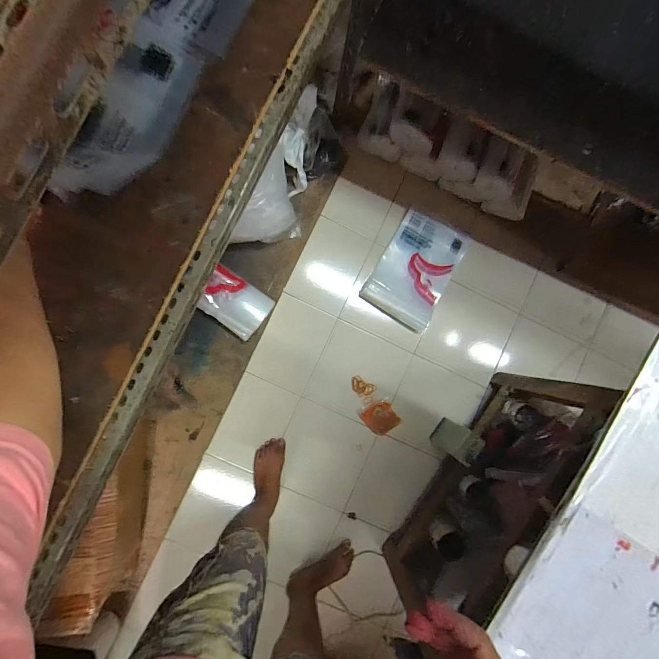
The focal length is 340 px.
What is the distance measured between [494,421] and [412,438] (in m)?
0.288

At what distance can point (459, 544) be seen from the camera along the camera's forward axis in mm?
965

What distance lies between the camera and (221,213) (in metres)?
0.486

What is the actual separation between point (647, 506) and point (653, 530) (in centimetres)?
3.0

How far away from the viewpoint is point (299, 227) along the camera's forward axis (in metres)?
1.189

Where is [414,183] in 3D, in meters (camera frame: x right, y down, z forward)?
(0.309, -0.532, 1.220)

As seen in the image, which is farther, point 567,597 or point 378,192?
point 378,192

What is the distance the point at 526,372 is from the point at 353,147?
1.091m

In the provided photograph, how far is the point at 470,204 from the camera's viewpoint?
1195 millimetres

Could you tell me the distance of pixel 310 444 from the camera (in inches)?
47.59

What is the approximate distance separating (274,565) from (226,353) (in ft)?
2.398

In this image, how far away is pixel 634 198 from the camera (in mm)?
1205

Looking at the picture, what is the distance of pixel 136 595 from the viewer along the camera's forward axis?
3.535ft

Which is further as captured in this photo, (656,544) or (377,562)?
(377,562)

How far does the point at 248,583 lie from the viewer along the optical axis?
1.888 feet

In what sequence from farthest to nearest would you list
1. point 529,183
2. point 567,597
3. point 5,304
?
point 529,183, point 567,597, point 5,304

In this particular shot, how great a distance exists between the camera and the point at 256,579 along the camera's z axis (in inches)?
23.38

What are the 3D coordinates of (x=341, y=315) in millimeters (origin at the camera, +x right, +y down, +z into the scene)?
(45, -51, 1230)

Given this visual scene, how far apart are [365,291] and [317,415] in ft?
1.554

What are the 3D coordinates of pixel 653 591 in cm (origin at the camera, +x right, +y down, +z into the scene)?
(36.9, 29.9, 38.3)

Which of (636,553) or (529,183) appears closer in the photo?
(636,553)

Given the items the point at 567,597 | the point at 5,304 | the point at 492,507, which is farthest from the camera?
the point at 492,507

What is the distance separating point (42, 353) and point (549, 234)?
1640mm
